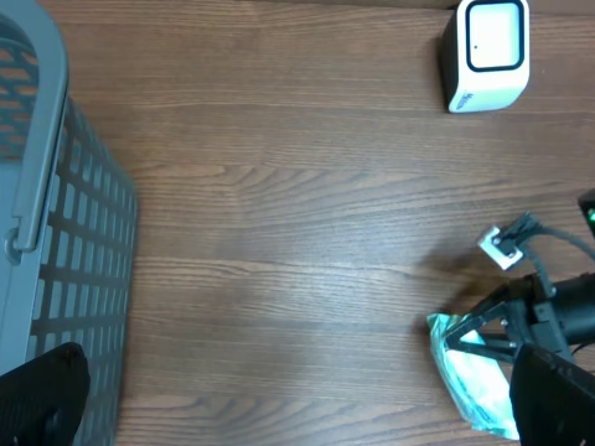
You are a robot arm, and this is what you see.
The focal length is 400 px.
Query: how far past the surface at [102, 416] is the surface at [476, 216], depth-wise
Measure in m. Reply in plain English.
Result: Approximately 0.435 m.
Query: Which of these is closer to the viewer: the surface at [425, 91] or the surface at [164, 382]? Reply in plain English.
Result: The nearer one is the surface at [164, 382].
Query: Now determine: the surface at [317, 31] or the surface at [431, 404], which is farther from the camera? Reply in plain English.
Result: the surface at [317, 31]
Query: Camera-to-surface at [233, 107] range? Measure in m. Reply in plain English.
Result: Its depth is about 0.541 m.
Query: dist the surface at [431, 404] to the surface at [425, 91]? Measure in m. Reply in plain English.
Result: It comes to 0.403 m.
